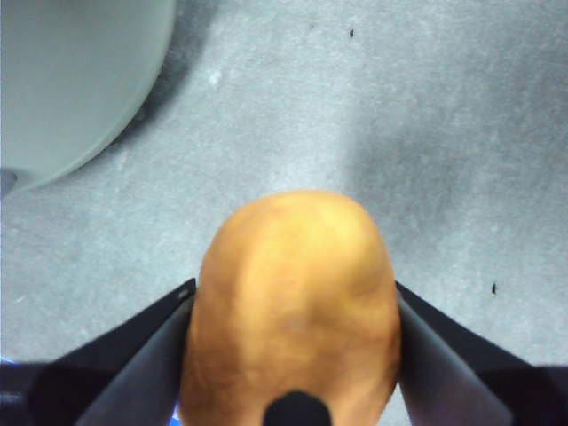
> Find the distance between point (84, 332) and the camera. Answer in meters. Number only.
0.271
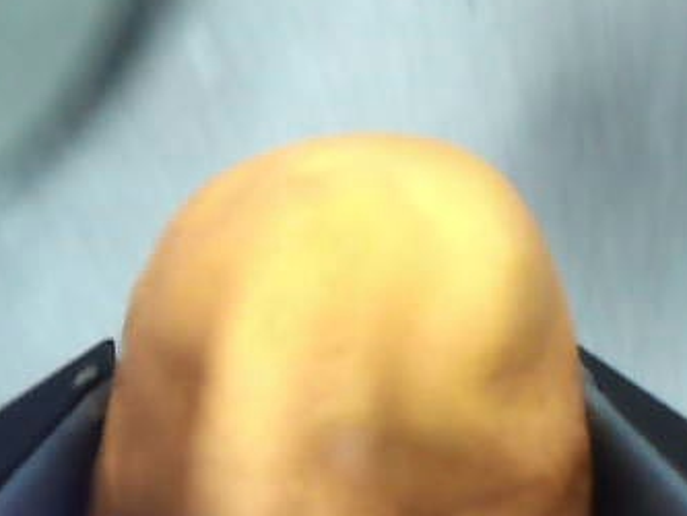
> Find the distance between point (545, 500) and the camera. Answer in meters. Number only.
0.097
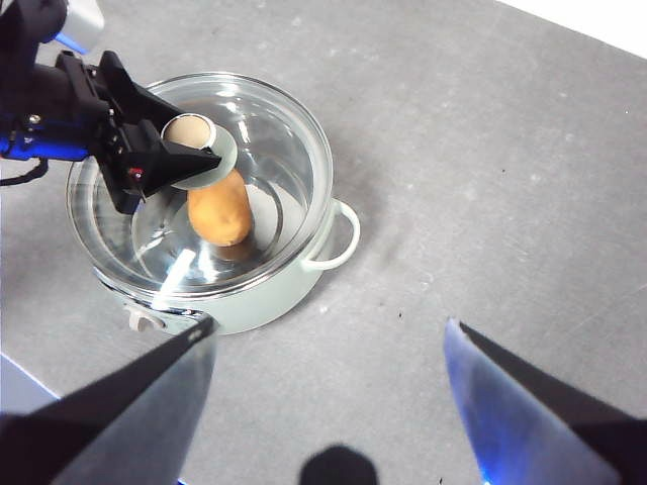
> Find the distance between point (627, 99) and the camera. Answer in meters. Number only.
0.635
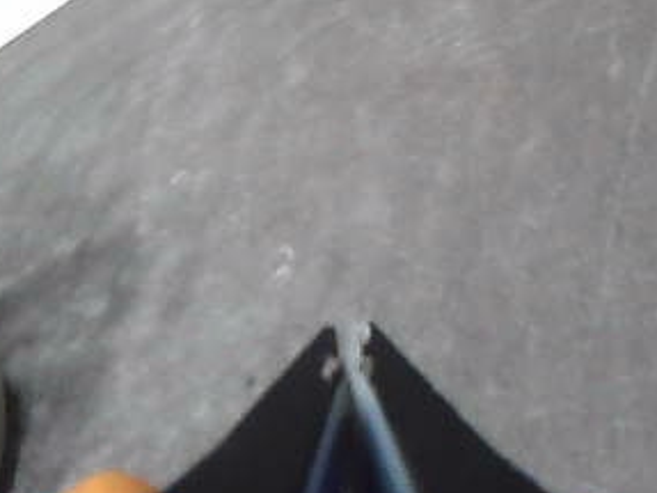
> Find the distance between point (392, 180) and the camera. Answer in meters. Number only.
0.377
